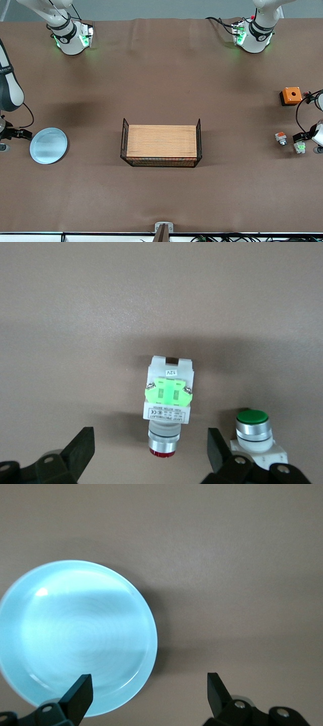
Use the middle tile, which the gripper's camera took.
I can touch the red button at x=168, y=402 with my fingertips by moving 1cm right, 3cm up and 0cm back.
